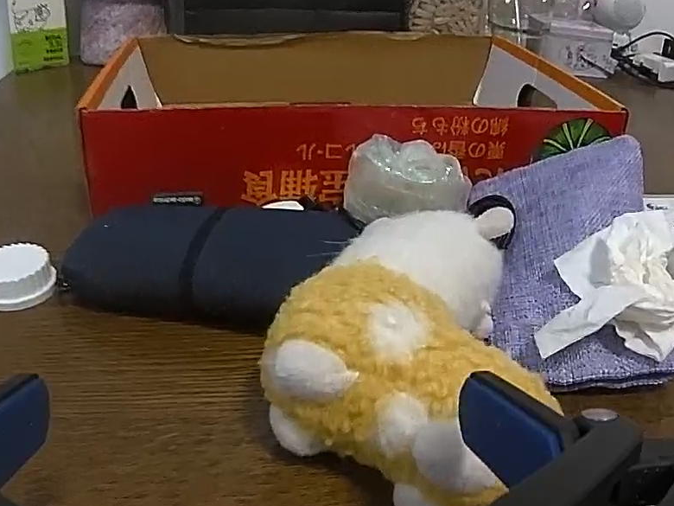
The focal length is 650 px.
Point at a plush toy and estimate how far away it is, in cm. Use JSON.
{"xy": [368, 359], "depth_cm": 18.8}
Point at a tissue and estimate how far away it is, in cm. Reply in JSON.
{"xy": [617, 269], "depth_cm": 23.6}
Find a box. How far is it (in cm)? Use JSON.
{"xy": [228, 121], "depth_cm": 34.6}
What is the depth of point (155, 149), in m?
0.35
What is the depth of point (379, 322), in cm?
19.3
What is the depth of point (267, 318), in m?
0.27
